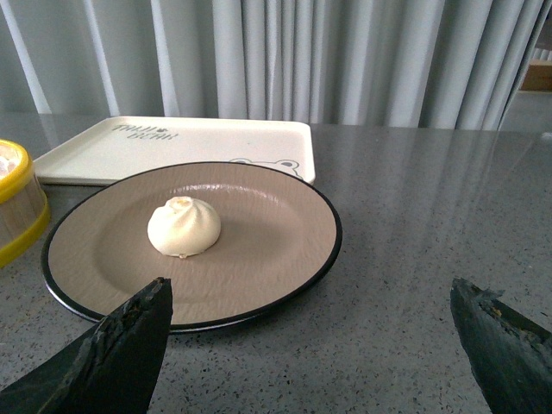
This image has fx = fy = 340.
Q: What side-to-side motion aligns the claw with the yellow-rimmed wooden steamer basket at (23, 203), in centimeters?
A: 24.3 centimeters to the left.
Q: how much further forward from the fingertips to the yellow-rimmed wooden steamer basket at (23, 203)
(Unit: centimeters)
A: Around 20.0 centimeters forward.
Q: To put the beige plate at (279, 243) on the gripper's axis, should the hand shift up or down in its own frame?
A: Go down.
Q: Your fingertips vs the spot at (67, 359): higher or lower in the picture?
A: In the picture, the fingertips appear higher than the spot at (67, 359).
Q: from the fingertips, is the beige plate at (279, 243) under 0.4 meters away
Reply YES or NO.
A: YES
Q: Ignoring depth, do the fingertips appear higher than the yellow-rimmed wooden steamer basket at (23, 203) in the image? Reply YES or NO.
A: NO.
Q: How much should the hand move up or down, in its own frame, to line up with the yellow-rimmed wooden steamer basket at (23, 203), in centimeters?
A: Go 8.2 centimeters down.
